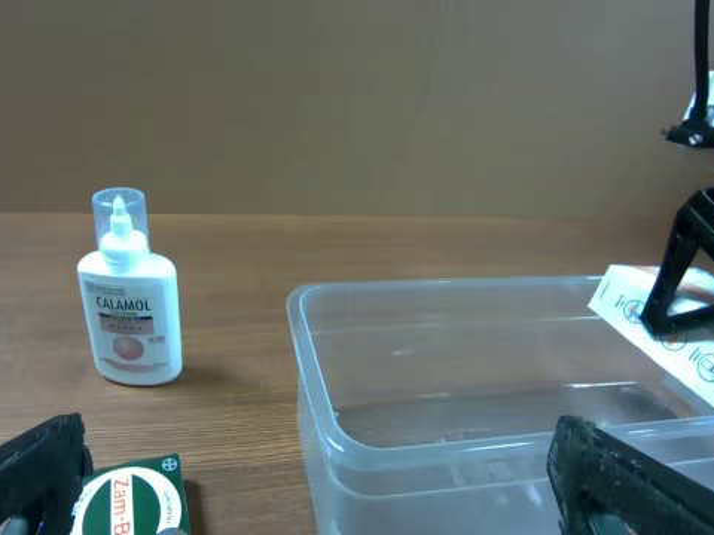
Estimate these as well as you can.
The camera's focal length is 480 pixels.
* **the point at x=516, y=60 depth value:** 60.4 cm
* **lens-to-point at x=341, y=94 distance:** 57.2 cm
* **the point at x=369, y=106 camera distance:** 58.8 cm
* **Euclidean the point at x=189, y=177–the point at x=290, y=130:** 13.7 cm
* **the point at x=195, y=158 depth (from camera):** 56.8 cm
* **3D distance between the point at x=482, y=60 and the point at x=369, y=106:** 14.7 cm
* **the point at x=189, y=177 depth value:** 57.8 cm
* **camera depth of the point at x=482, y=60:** 59.3 cm
